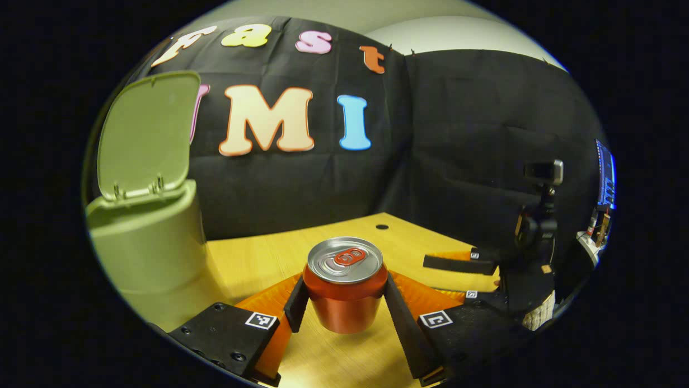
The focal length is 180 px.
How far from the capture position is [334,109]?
669 millimetres

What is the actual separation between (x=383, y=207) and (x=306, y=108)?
66.5 centimetres

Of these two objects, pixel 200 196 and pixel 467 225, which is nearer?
pixel 200 196

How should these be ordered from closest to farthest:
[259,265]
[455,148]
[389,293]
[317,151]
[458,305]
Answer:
[458,305] → [389,293] → [259,265] → [317,151] → [455,148]

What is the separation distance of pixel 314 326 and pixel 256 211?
0.48 meters

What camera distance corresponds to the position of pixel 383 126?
0.83 metres

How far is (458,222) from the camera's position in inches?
29.90

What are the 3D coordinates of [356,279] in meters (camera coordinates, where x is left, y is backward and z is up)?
(-0.007, -0.094, -0.057)

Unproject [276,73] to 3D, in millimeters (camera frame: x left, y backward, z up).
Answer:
(256, -494, 515)

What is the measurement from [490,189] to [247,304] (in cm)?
94.9

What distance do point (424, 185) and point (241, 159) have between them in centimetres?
86.1

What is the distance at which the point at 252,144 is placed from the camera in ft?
1.72

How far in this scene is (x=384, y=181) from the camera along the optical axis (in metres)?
0.90

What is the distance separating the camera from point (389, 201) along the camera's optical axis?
951mm

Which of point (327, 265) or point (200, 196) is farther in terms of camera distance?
point (200, 196)

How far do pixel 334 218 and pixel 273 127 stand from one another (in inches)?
19.43

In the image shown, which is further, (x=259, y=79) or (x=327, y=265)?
(x=259, y=79)

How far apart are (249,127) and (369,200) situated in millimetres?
640

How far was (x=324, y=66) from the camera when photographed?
1.938ft

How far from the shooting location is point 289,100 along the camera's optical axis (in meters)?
0.55

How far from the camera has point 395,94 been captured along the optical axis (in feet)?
2.75

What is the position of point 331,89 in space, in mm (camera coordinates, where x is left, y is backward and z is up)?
(58, -635, 497)

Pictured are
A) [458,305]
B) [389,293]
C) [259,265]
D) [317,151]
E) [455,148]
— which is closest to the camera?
[458,305]
